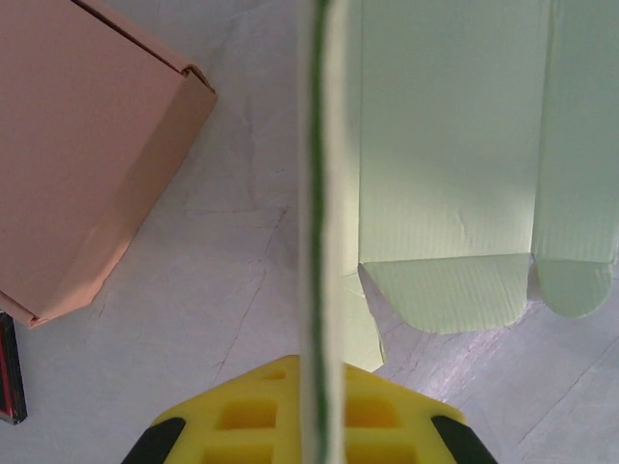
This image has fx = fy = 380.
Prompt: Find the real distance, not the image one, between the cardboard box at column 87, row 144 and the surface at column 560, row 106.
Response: roughly 0.242 meters

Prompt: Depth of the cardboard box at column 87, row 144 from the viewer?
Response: roughly 0.181 meters

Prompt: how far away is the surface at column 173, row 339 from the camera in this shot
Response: roughly 0.226 meters

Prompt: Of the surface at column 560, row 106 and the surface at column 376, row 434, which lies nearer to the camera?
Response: the surface at column 376, row 434

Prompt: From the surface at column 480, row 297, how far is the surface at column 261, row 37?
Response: roughly 0.187 meters

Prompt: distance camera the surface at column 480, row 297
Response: roughly 0.203 meters

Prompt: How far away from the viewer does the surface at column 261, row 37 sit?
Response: roughly 0.213 meters

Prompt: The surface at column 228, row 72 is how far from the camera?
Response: roughly 0.215 meters

